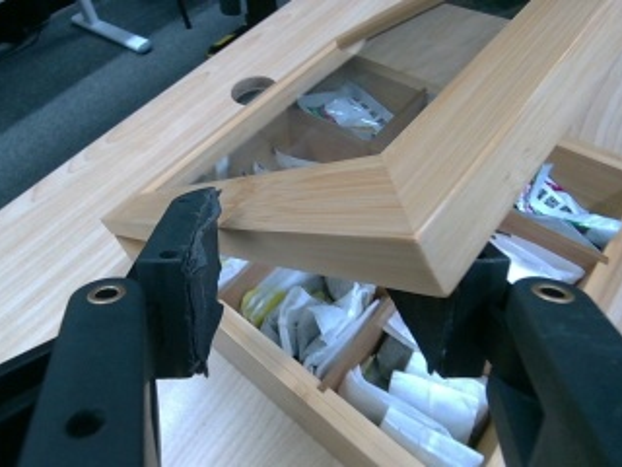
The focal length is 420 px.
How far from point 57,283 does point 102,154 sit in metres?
0.140

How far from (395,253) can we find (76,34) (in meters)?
2.192

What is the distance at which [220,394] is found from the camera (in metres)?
0.259

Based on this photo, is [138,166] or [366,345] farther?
[138,166]

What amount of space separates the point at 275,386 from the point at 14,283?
0.237 m

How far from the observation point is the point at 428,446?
175 mm

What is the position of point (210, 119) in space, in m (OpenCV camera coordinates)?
(-0.100, -0.113, 0.412)

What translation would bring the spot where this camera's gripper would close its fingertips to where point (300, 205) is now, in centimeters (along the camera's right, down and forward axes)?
(-0.3, -0.9, -0.9)

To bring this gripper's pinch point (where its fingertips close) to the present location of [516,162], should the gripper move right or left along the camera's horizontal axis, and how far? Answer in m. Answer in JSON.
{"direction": "right", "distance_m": 0.041}

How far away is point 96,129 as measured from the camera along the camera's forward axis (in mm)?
1411

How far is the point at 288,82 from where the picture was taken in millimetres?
310

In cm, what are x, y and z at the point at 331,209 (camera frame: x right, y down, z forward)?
(0.4, -0.5, 9.4)

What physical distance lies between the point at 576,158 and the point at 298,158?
17.4 centimetres

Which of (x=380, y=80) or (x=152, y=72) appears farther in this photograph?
(x=152, y=72)

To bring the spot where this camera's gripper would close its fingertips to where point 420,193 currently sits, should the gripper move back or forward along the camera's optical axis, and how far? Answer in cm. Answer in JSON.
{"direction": "back", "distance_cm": 3.0}

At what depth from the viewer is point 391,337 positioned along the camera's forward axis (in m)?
0.230

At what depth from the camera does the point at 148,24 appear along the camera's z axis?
1.796 m

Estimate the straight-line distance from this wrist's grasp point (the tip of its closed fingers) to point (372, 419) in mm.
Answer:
114

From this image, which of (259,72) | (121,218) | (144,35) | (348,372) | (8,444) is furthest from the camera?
(144,35)

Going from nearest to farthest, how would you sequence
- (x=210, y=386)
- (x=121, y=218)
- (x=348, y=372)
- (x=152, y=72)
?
(x=348, y=372), (x=121, y=218), (x=210, y=386), (x=152, y=72)

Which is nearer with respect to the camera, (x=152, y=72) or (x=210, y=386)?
(x=210, y=386)

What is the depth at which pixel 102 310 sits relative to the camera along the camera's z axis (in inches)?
2.63

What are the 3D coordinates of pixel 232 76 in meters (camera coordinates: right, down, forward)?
(-0.086, -0.170, 0.453)

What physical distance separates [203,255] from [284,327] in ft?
0.437

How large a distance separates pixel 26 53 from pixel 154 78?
678 mm

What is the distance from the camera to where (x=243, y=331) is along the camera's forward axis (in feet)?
0.669

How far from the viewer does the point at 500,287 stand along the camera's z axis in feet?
0.268
